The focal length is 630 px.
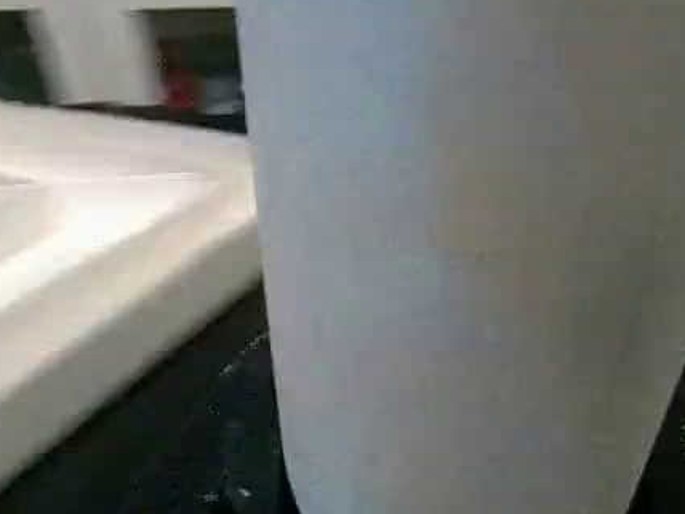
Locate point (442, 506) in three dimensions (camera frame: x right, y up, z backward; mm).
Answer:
(10, -25, -61)

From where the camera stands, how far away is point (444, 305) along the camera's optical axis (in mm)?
51

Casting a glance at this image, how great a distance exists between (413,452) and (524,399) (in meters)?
0.012

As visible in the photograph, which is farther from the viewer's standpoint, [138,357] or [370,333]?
[138,357]

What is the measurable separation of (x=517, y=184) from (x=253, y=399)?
4.7 centimetres

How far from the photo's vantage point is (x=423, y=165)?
0.046m

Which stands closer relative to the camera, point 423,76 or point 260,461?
point 423,76

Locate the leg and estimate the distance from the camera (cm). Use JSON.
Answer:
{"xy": [516, 269], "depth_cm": 4.8}

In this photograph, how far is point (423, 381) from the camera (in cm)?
5.5

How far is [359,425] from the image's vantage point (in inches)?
2.36

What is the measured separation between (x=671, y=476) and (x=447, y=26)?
5.6cm

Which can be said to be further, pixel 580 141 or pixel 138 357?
pixel 138 357

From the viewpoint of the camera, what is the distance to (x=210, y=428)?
0.242ft

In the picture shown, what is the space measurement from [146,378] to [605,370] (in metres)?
0.245

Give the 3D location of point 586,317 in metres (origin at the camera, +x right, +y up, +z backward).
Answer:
(0.020, -0.005, -0.050)

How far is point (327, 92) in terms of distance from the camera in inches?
1.88

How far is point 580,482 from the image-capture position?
0.198ft

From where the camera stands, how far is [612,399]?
56 mm
